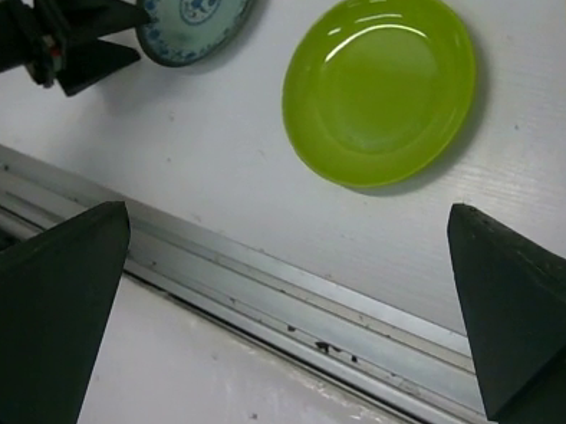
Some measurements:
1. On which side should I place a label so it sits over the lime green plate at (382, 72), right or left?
Right
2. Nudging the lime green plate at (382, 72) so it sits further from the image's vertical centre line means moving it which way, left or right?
Right
